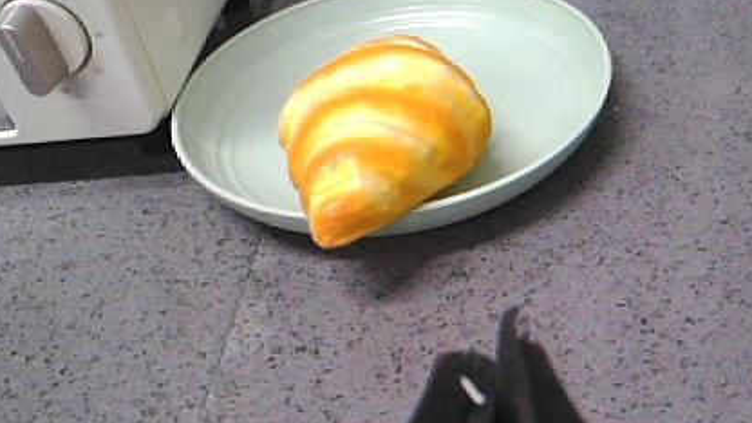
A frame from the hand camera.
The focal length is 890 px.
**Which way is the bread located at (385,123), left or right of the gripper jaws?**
left

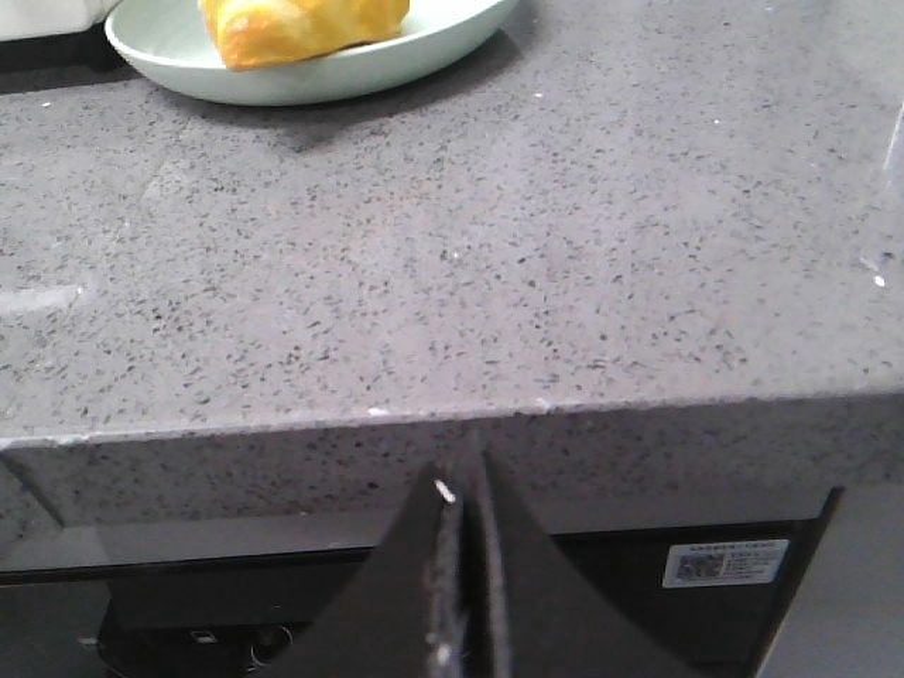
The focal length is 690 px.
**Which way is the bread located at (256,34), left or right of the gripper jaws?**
left

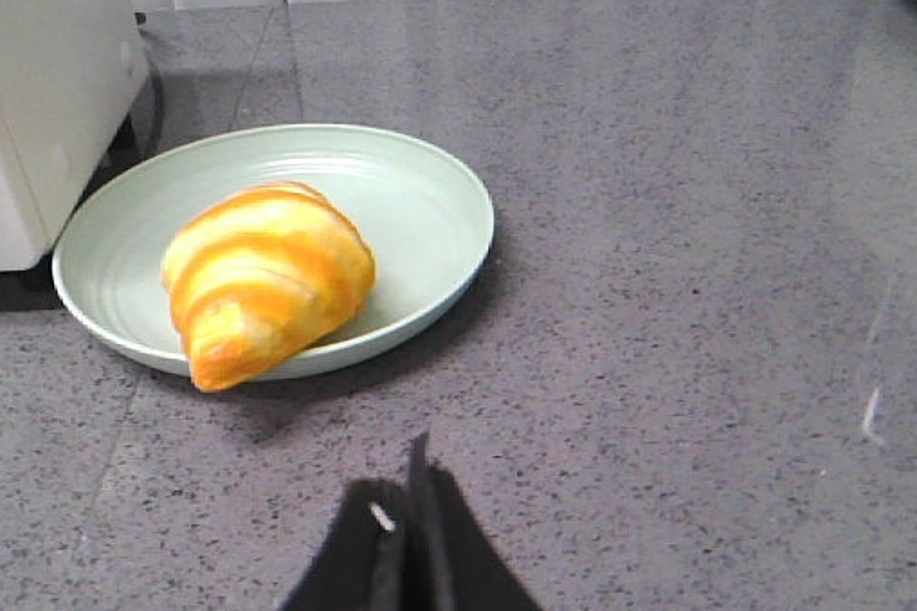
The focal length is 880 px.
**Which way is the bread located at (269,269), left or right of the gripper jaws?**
left

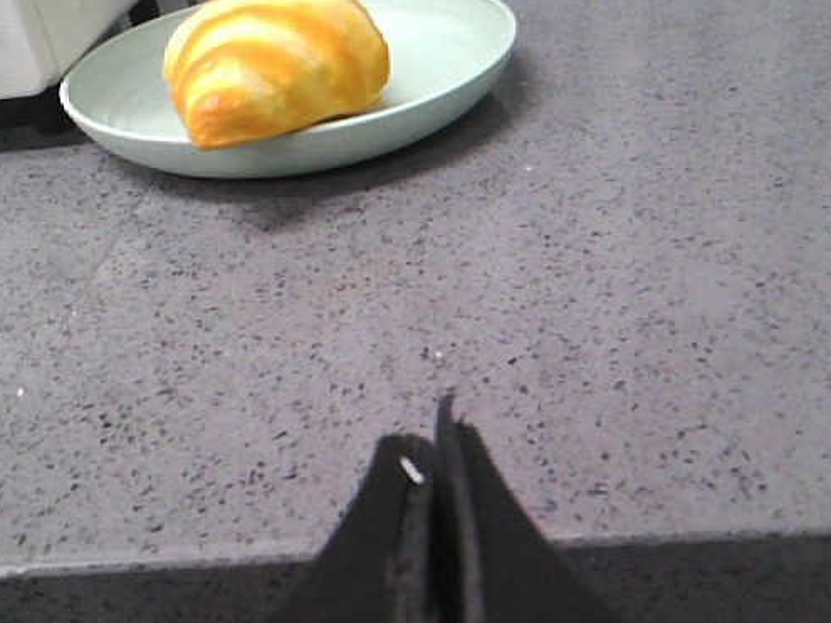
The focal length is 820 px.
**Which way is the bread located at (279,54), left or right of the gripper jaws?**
left

